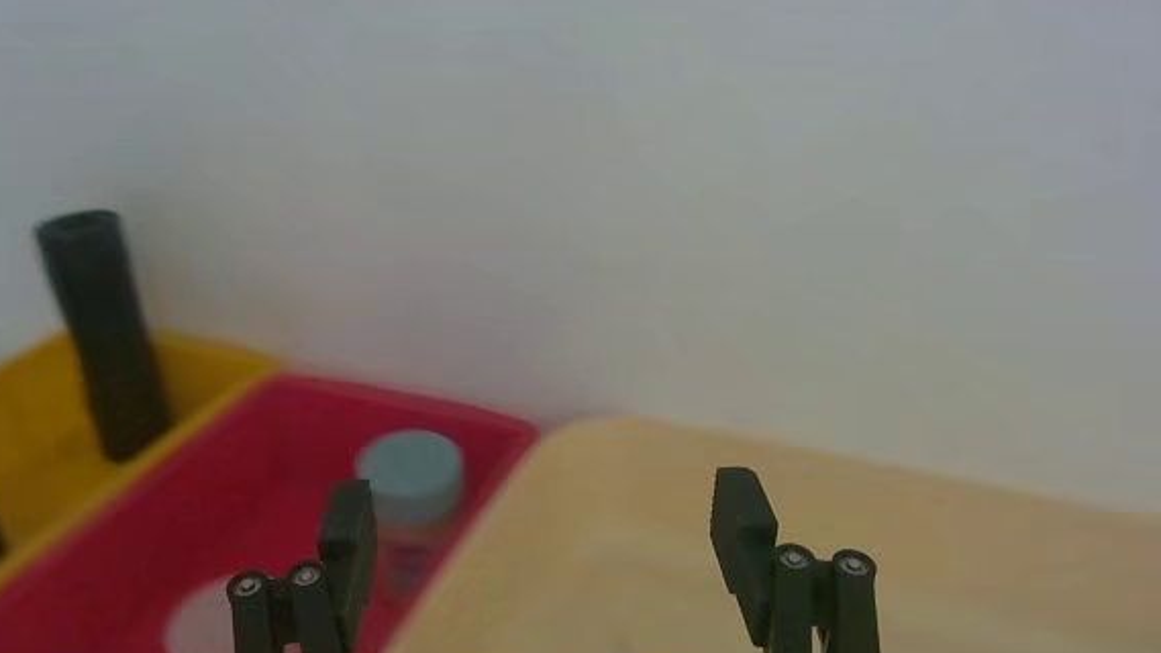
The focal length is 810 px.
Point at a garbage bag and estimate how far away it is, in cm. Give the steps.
Location: (103, 335)
Edge pixels: (71, 344), (145, 322)
Span in the image = sqrt((145 - 71)^2 + (344 - 322)^2) = 77 px
Real span ≈ 4.5 cm
Depth = focal length * real span / span in the image = 810 * 4.5 / 77 = 47.3 cm
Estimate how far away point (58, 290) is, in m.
0.476
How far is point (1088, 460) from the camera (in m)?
0.340
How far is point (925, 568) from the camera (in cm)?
38.4
